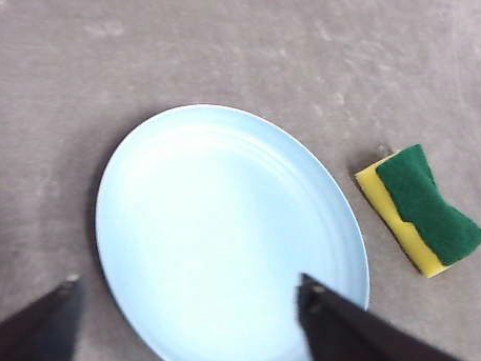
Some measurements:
Compared with the jaws, the yellow-and-green sponge is off to the right.
Centering the tool tip on the light-blue plate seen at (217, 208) calls for a sideways translation of 1.9 cm to the right.
